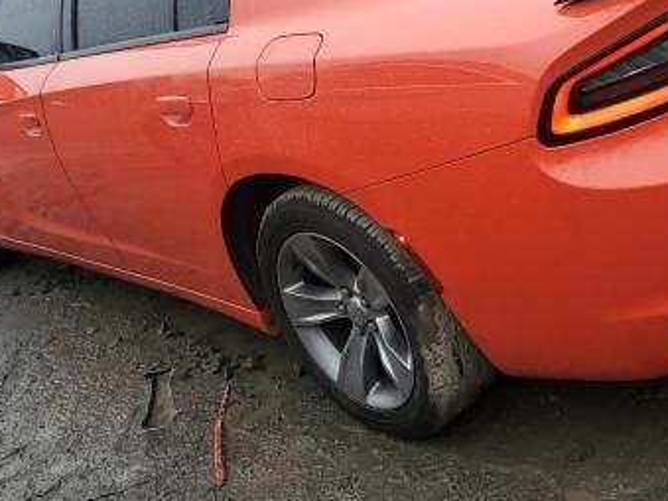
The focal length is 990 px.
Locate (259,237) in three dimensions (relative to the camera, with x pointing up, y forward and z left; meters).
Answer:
(0.04, 2.71, 0.20)

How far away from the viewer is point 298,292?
276 centimetres

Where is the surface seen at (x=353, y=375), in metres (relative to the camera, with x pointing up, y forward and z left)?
(-0.34, 2.77, -0.06)

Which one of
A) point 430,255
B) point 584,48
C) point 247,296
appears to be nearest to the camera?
point 584,48

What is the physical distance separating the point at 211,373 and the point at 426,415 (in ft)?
3.61

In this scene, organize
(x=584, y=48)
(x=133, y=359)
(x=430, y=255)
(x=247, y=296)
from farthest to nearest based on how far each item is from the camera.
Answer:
1. (x=133, y=359)
2. (x=247, y=296)
3. (x=430, y=255)
4. (x=584, y=48)

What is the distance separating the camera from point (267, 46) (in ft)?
7.96

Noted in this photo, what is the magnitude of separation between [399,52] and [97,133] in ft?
4.42

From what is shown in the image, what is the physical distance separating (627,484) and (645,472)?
53mm

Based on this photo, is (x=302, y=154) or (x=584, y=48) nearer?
(x=584, y=48)

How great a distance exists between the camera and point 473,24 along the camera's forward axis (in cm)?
198

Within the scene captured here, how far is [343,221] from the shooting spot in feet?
7.71

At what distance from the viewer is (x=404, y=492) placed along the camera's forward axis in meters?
2.57

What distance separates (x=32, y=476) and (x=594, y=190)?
217 cm

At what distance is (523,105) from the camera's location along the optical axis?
187cm

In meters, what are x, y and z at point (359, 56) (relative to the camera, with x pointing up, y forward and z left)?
(0.43, 2.17, -0.06)

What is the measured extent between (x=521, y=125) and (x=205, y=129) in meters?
1.03

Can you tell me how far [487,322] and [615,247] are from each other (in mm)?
412

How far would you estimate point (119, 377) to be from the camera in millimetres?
3657

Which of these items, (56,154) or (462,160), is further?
(56,154)

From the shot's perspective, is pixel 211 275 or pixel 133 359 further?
pixel 133 359

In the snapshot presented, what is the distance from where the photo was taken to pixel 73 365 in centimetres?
388

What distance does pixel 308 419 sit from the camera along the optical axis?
9.89ft
